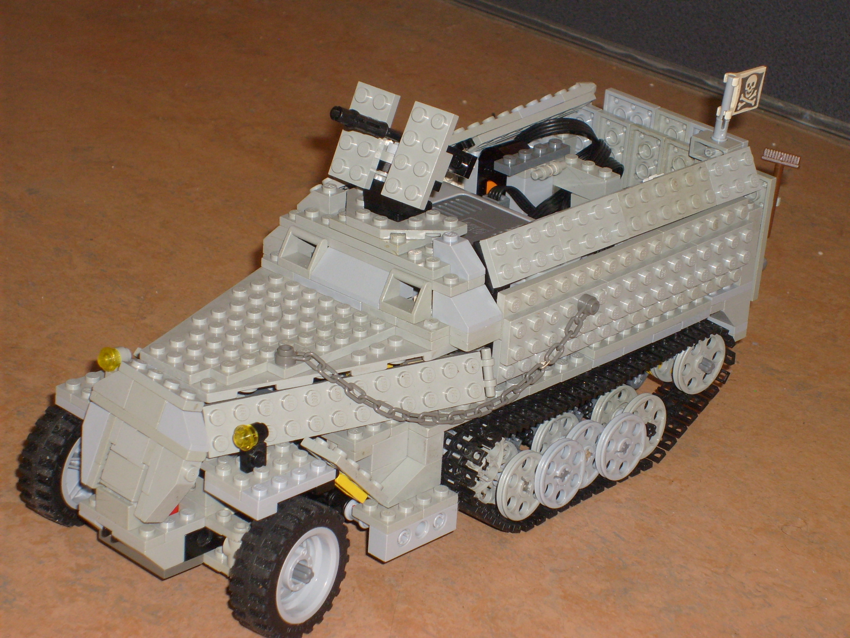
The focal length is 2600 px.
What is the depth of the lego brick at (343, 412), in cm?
81.2
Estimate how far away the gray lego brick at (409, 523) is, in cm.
83.2
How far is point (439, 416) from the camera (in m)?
0.817
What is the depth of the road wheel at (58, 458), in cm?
85.3
